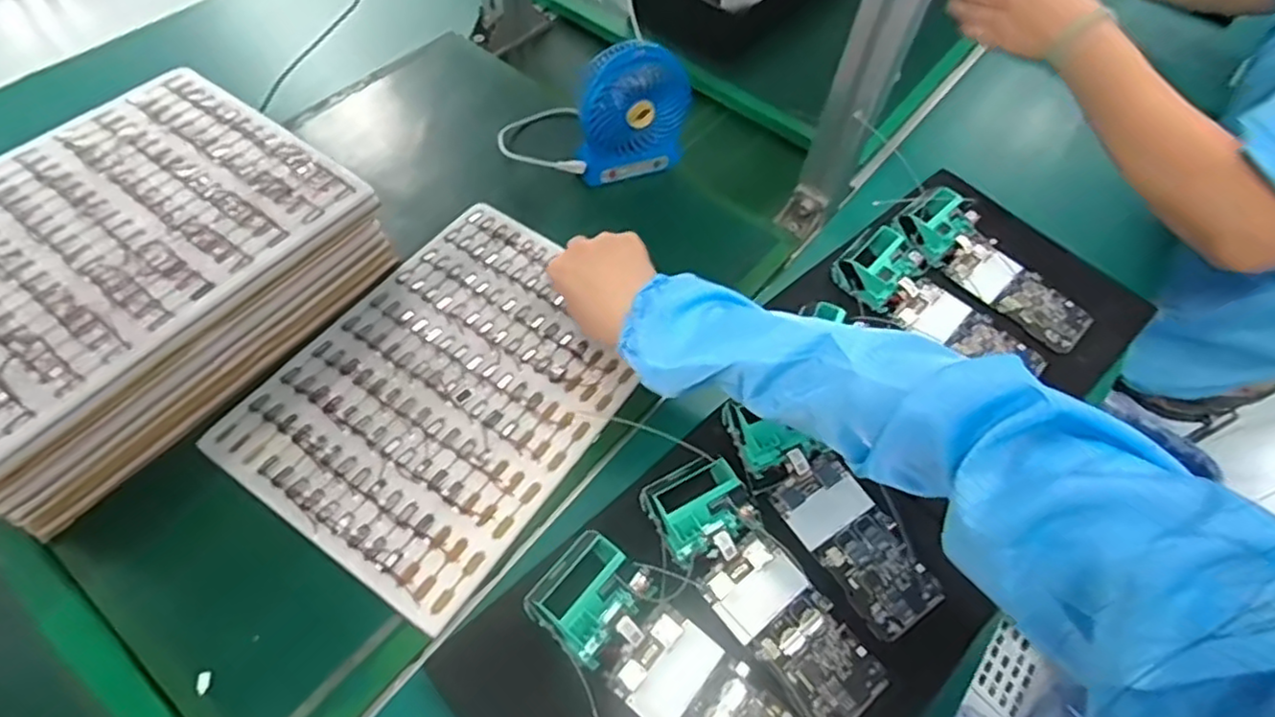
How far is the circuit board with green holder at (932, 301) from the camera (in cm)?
61.2
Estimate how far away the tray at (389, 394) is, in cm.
53.8
